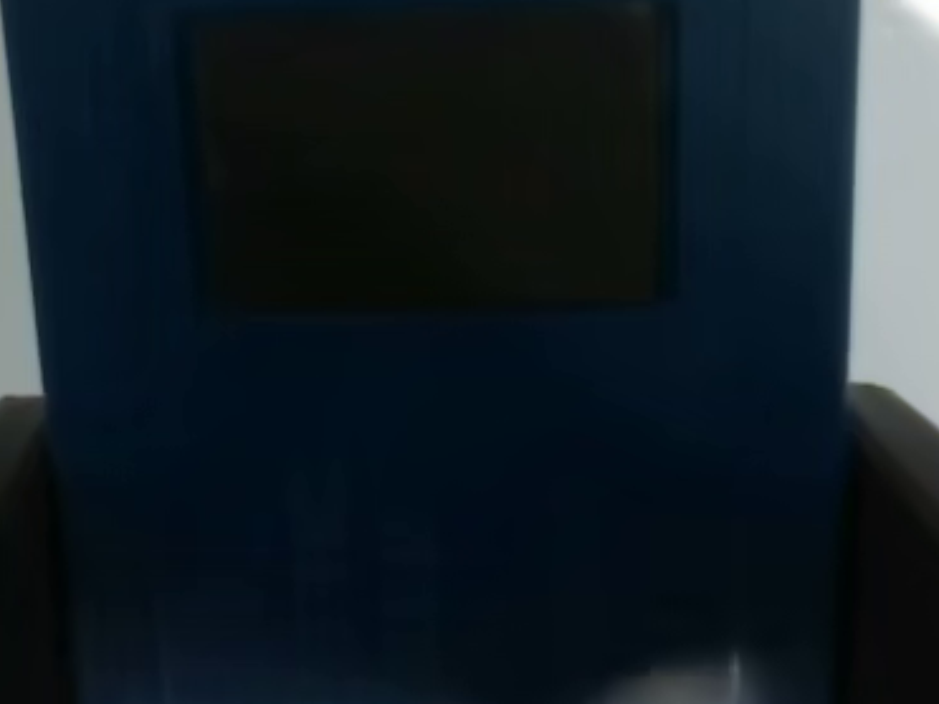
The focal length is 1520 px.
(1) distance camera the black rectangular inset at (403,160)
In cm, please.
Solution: Roughly 9.6 centimetres.
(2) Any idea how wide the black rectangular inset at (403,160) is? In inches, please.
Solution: Roughly 0.8 inches.
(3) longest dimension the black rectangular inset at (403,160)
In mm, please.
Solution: Roughly 29 millimetres.
